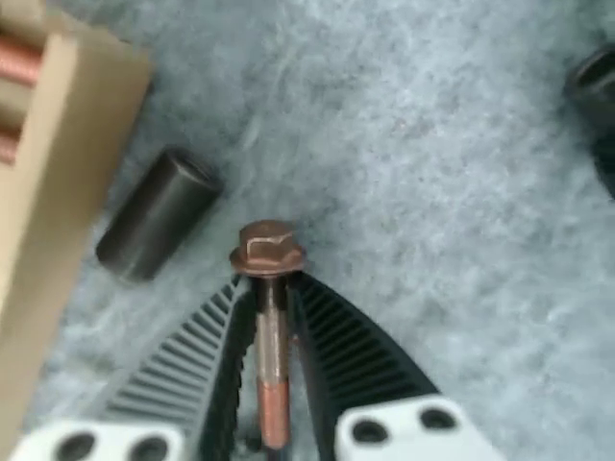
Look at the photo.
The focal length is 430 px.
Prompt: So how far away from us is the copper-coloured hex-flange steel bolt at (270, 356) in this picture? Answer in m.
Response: Close to 0.124 meters.

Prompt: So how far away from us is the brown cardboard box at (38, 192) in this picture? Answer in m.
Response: Close to 0.086 meters.

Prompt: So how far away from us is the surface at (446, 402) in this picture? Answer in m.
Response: Close to 0.079 meters.

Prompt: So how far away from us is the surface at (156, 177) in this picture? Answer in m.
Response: Close to 0.111 meters.

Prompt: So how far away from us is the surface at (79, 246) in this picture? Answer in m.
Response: Close to 0.124 meters.

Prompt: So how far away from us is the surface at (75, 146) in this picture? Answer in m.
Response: Close to 0.093 meters.

